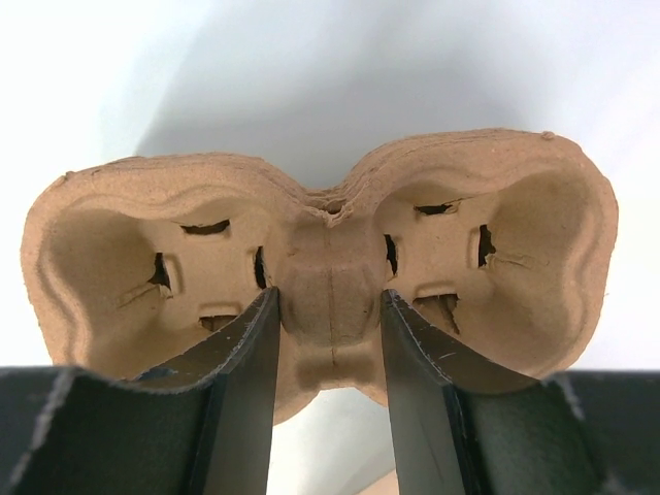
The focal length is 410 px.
[request] Which of the two, the spot at pixel [241, 51] or the spot at pixel [390, 183], is further from the camera? Use a full sentence.
[reply] Comparing the spot at pixel [241, 51] with the spot at pixel [390, 183], the object at greater depth is the spot at pixel [241, 51].
[request] Can you tell how far the spot at pixel [217, 219] is from the camera, in millimetres? Roughly is fine. Use a full sentence.
[reply] From where the picture was taken, the spot at pixel [217, 219] is about 161 mm away.
[request] From where the camera sits, does the spot at pixel [551, 102] lie nearer than the spot at pixel [267, 472]? Reply YES or NO.
[reply] NO.
[request] So how far away from us is the spot at pixel [488, 262] in this picture, in millimetres? Roughly is fine. Use a full sentence.
[reply] From where the picture was taken, the spot at pixel [488, 262] is about 185 mm away.
